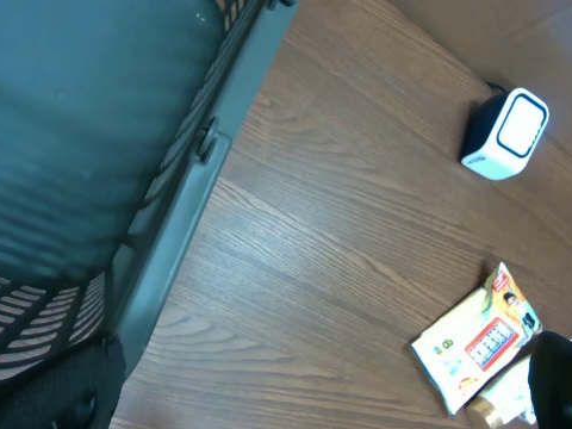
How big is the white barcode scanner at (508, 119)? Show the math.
Physical size ≈ 14.1 cm
Endpoints: (481, 175), (524, 88)
Size in the image = sqrt((524 - 481)^2 + (175 - 88)^2) = 97 px
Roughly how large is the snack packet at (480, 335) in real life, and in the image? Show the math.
Physical size ≈ 18.8 cm
Endpoints: (430, 380), (523, 298)
Size in the image = sqrt((523 - 430)^2 + (380 - 298)^2) = 124 px
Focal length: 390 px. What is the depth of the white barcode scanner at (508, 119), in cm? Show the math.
Depth = focal length * physical size / size in the image = 390 * 14.1 / 97 = 56.7 cm
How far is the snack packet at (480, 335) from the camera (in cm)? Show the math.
Depth = focal length * physical size / size in the image = 390 * 18.8 / 124 = 59.1 cm
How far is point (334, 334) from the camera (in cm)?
51.5
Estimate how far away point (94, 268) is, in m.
0.380
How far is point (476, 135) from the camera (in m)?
0.613
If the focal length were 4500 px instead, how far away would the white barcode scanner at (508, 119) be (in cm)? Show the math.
Depth = focal length * physical size / size in the image = 4500 * 14.1 / 97 = 654.1 cm
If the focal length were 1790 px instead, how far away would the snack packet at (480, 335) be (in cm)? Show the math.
Depth = focal length * physical size / size in the image = 1790 * 18.8 / 124 = 271.4 cm
